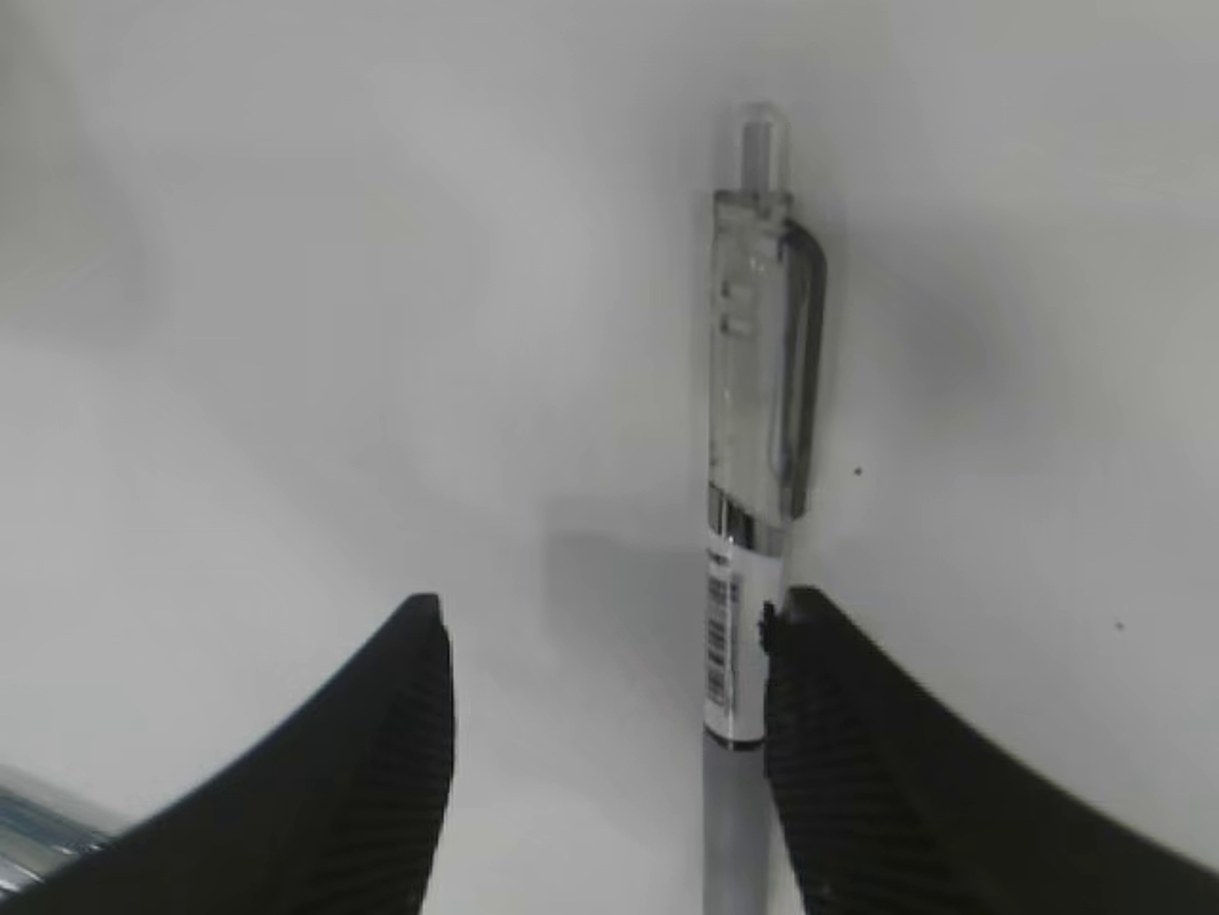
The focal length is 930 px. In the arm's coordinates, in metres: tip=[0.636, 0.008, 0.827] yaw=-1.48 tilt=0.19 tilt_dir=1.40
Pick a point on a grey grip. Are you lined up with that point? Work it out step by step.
Grey grip: pixel (736, 830)
Going straight down, the gripper lands at: (636, 513)
Error right in the picture ≈ 0.019 m
Error up in the picture ≈ -0.050 m
Picture right, in the arm's axes = (cos(yaw), sin(yaw)) = (cos(-1.48), sin(-1.48)) = (0.091, -0.996)
Picture up, in the arm's axes = (-sin(yaw), cos(yaw)) = (0.996, 0.091)
Move = error right × picture right + error up × picture up = 0.019 × (0.091, -0.996) + (-0.050) × (0.996, 0.091) = (-0.048, -0.023) m
Goal = tip + move = (0.636, 0.008) + (-0.048, -0.023) = (0.588, -0.015) m
Length of the move = √((-0.048)² + (-0.023)²) = 0.053 m
Lined up (within 0.02 m)? 0.053 ≥ 0.02, so no
